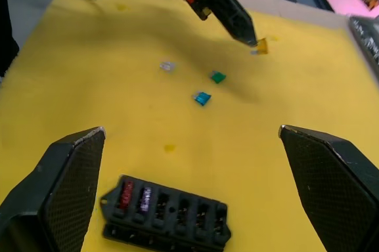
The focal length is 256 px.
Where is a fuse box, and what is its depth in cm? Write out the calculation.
Location: (167, 220)
Endpoints: (100, 202), (230, 236)
Size in the image = sqrt((230 - 100)**2 + (236 - 202)**2) = 134 px
Actual size ~ 10.2 cm
Depth = focal length * actual size / size in the image = 256 * 10.2 / 134 = 19.5 cm
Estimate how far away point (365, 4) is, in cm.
101.0
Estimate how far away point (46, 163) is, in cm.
6.7
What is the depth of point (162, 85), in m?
0.30
